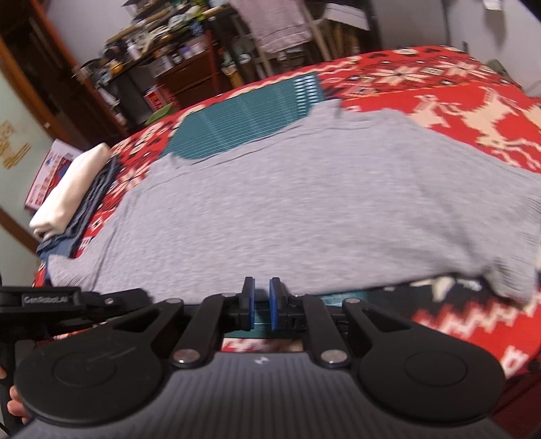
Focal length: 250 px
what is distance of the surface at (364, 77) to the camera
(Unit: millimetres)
324 millimetres.
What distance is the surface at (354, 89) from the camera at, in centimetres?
30.7 centimetres.
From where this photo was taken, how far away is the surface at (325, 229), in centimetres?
17.8 centimetres.
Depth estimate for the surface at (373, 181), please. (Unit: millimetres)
186 millimetres.
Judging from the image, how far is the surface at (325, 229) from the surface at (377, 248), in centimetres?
4.1 centimetres.
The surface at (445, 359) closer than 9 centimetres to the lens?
Yep.
